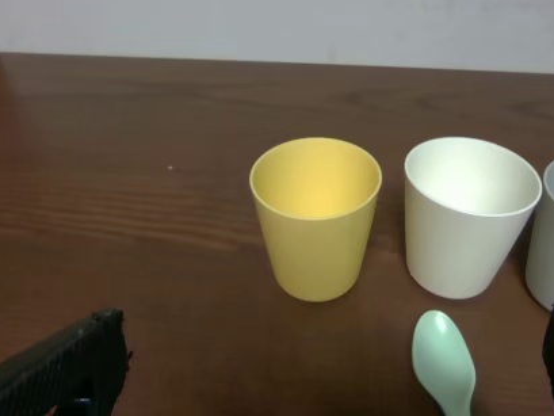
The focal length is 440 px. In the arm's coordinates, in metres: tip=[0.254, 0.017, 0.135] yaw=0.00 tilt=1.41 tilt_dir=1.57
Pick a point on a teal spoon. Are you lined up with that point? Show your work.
Teal spoon: pixel (442, 361)
Where the gripper would land, going straight down: below the image
Offset right in the image ≈ 0.067 m
Offset up in the image ≈ 0.077 m
Image right, in the arm's axes = (cos(yaw), sin(yaw)) = (cos(0.00), sin(0.00)) = (1.000, 0.000)
Image up, in the arm's axes = (-sin(yaw), cos(yaw)) = (0.000, 1.000)
Move = offset right × image right + offset up × image up = 0.067 × (1.000, 0.000) + 0.077 × (0.000, 1.000) = (0.067, 0.077) m
Target = tip + move = (0.254, 0.017) + (0.067, 0.077) = (0.321, 0.094) m
Length of the move = √(0.067² + 0.077²) = 0.102 m
Lined up (within 0.02 m)? 0.102 ≥ 0.02, so no
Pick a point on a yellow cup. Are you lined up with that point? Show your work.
Yellow cup: pixel (316, 174)
Where the gripper would land, going straight down: below the image
Offset right in the image ≈ -0.005 m
Offset up in the image ≈ 0.180 m
Image right, in the arm's axes = (cos(yaw), sin(yaw)) = (cos(0.00), sin(0.00)) = (1.000, 0.000)
Image up, in the arm's axes = (-sin(yaw), cos(yaw)) = (0.000, 1.000)
Move = offset right × image right + offset up × image up = -0.005 × (1.000, 0.000) + 0.180 × (0.000, 1.000) = (-0.005, 0.180) m
Target = tip + move = (0.254, 0.017) + (-0.005, 0.180) = (0.249, 0.197) m
Length of the move = √((-0.005)² + 0.180²) = 0.180 m
Lined up (within 0.02 m)? 0.180 ≥ 0.02, so no
